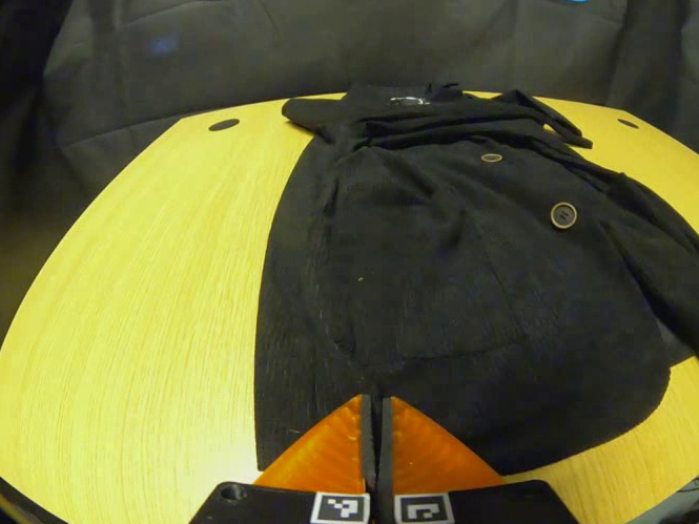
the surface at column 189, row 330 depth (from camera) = 18.1cm
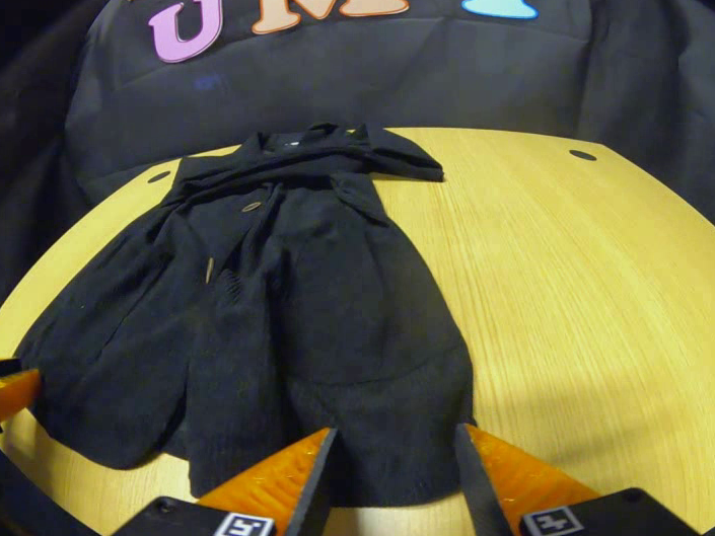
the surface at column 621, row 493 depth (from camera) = 4.8cm
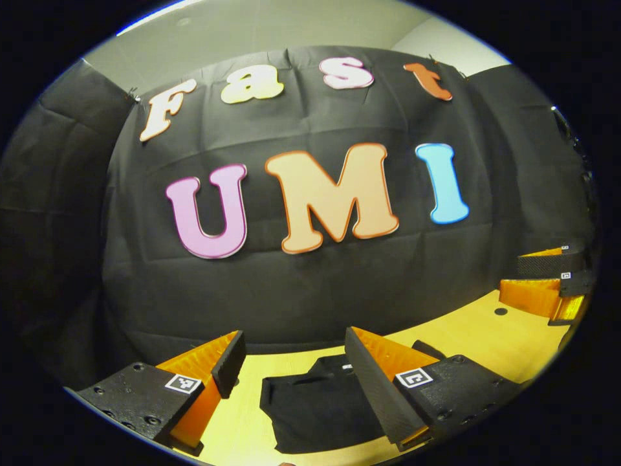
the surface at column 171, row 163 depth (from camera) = 56.0cm
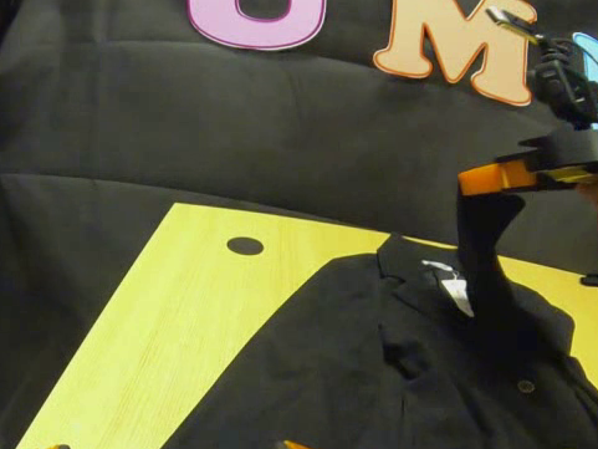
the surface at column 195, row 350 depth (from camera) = 33.0cm
